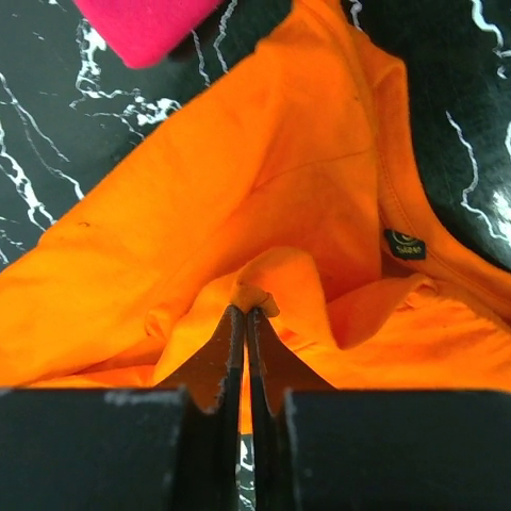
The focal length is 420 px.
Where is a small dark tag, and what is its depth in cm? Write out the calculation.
Position in the image: (406, 247)
Endpoints: (388, 241), (426, 254)
Size in pixels = √((426 - 388)² + (254 - 241)²) = 40 px
Actual size ≈ 1.9 cm
Distance from the camera = focal length × actual size / size in pixels = 420 × 1.9 / 40 = 19.9 cm
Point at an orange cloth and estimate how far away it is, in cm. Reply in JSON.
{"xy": [270, 186], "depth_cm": 20.9}
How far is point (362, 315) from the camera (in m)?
0.197
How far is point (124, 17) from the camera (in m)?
0.180
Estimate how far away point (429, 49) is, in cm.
16.6
